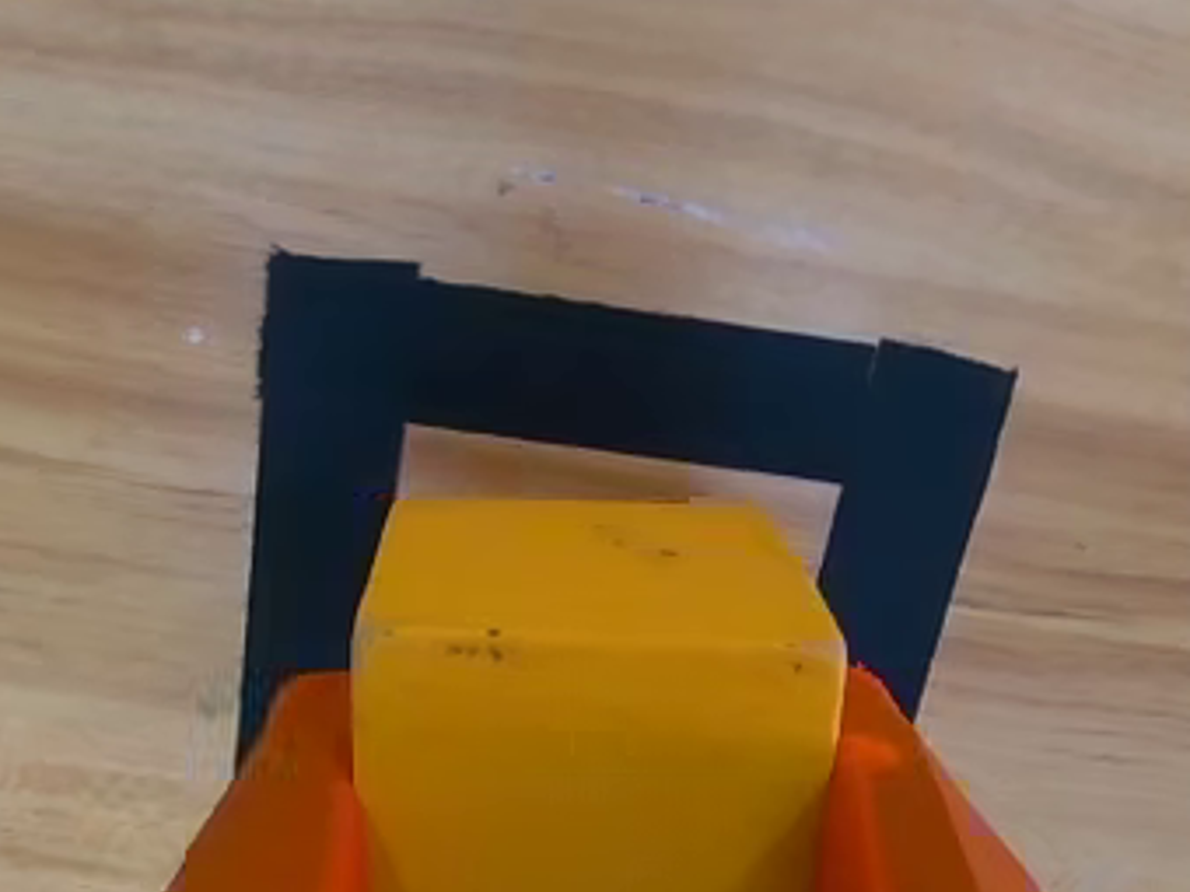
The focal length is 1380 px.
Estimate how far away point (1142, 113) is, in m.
0.174
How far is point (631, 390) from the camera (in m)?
0.189
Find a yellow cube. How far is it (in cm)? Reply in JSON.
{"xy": [596, 683], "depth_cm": 11.3}
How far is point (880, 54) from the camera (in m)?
0.172
